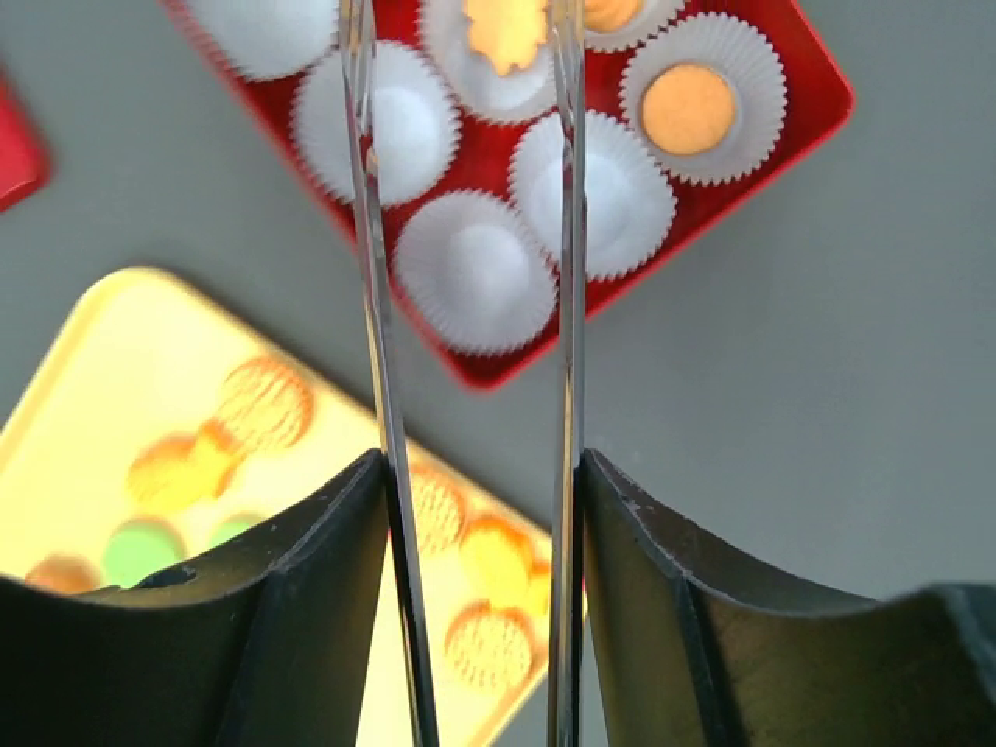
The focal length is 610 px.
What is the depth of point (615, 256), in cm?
28.2
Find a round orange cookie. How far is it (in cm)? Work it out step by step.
Pixel: (690, 105)
Edge pixels: (641, 109), (735, 109)
Span in pixels = 735 - 641 = 94 px
Actual span ~ 4.4 cm
Distance from the camera = focal length * actual span / span in pixels = 610 * 4.4 / 94 = 28.6 cm
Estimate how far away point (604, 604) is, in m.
0.110
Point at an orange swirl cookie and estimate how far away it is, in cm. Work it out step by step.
Pixel: (268, 403)
Edge pixels: (231, 372), (298, 439)
Span in pixels = sqrt((298 - 231)**2 + (439 - 372)**2) = 95 px
Actual span ~ 4.8 cm
Distance from the camera = focal length * actual span / span in pixels = 610 * 4.8 / 95 = 30.8 cm
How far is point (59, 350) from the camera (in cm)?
31.0
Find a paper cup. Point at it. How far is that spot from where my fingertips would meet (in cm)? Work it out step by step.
Where the fingertips would meet: pixel (482, 461), depth ~ 14.9 cm
Paper cup: pixel (472, 271), depth ~ 29.7 cm
Ahead = object depth - fingertip depth = 29.7 - 14.9 = 14.8 cm
Right of the fingertips ~ -0.9 cm
Down from the fingertips ~ -7.2 cm
Distance = sqrt(ahead**2 + right**2 + down**2) = sqrt(14.8**2 + (-0.9)**2 + (-7.2)**2) = 16.5 cm
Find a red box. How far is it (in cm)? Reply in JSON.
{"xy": [820, 97], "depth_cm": 25.1}
